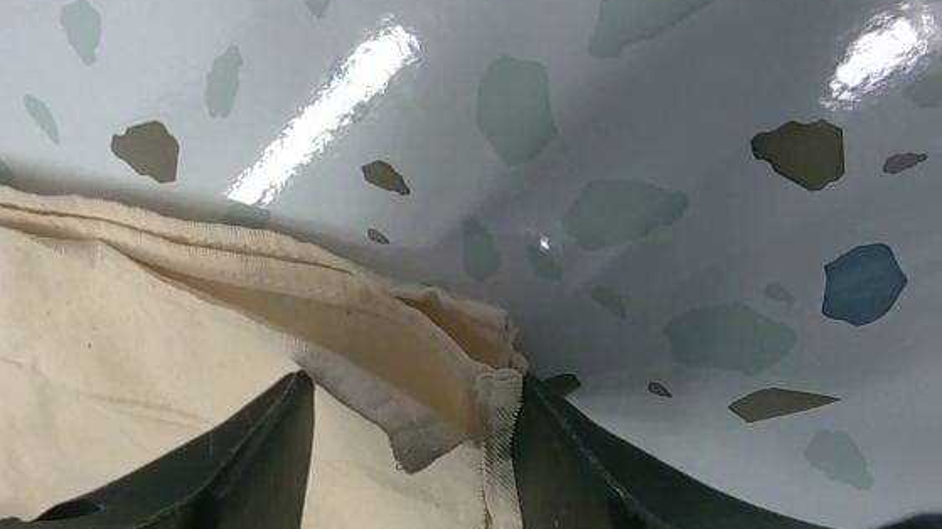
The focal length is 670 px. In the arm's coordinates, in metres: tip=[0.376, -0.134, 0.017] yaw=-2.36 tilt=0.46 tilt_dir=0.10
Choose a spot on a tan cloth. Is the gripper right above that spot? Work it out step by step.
Tan cloth: at (59, 339)
Where the gripper would land: (410, 388)
Error right in the image: about -0.111 m
Error up in the image: about -0.018 m (as if seen from straight overhead; perspective puts the point's pixel above the landing spot)
Image right, in the arm's axes = (cos(yaw), sin(yaw)) = (cos(-2.36), sin(-2.36)) = (-0.710, -0.704)
Image up, in the arm's axes = (-sin(yaw), cos(yaw)) = (0.704, -0.710)
Move = error right * image right + error up * image up = -0.111 * (-0.710, -0.704) + (-0.018) * (0.704, -0.710) = (0.066, 0.091) m
Target = tip + move = (0.376, -0.134) + (0.066, 0.091) = (0.442, -0.043) m
Length of the move = sqrt(0.066^2 + 0.091^2) = 0.112 m
Lined up (within 0.02 m)? 0.112 >= 0.02, so no
